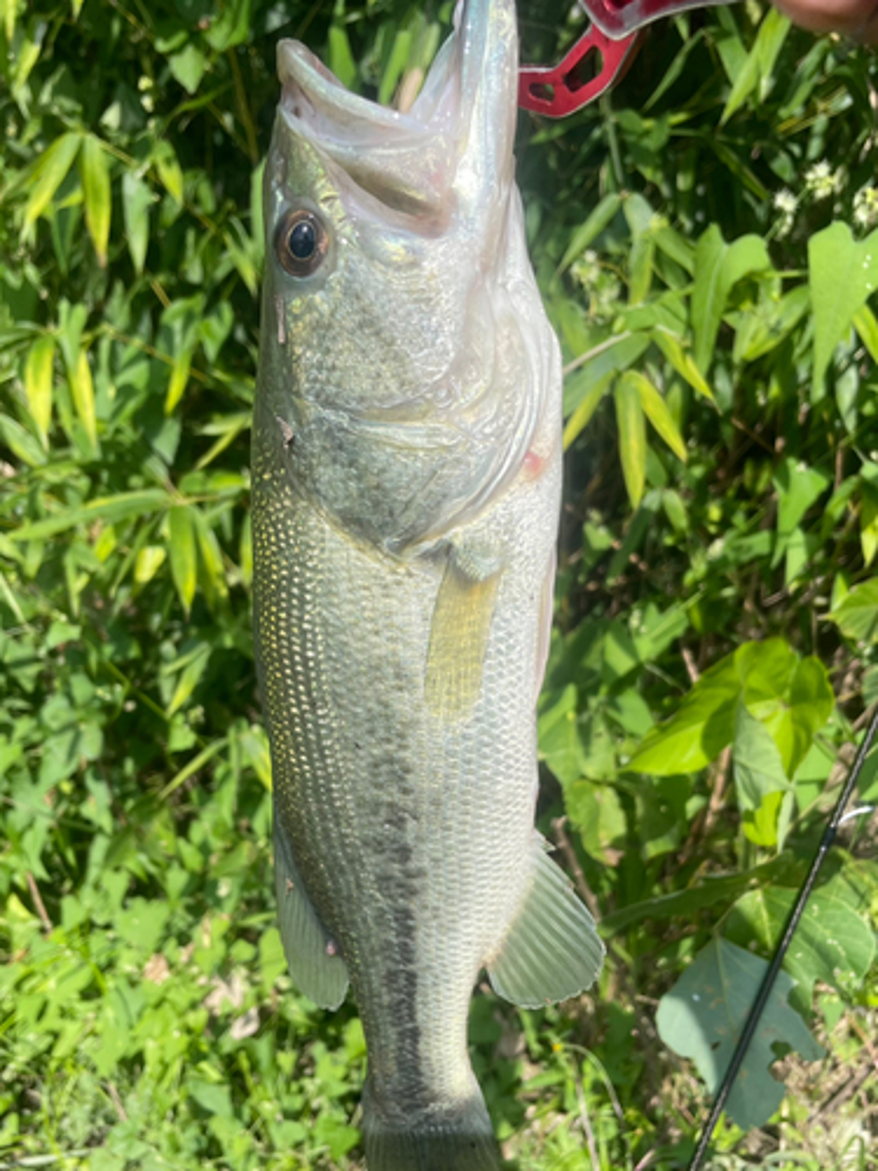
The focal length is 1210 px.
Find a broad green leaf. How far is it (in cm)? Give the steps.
Position in the image: (724, 1019)
Edge pixels: (698, 954), (773, 1111)
Apparent size = sqrt((773 - 698)^2 + (1111 - 954)^2) = 174 px
True size ≈ 8.5 cm
Distance from the camera = focal length * true size / apparent size = 1210 * 8.5 / 174 = 59.1 cm
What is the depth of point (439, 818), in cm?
49.7
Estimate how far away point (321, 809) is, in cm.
50.6
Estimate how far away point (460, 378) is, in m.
0.47
